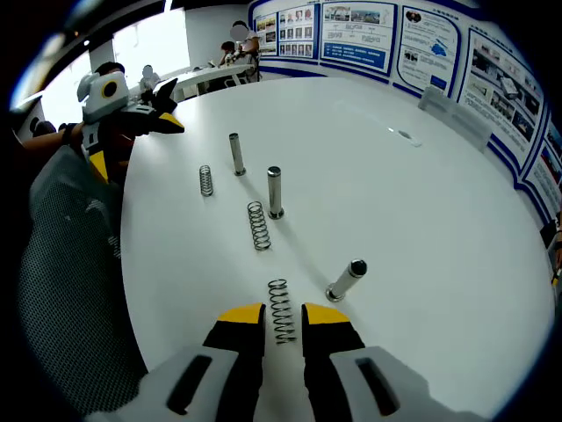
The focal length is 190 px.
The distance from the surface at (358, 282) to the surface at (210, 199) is 7.4 inches.
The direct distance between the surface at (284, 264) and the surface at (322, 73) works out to 118.3 inches.
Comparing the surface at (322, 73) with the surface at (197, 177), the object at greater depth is the surface at (322, 73).
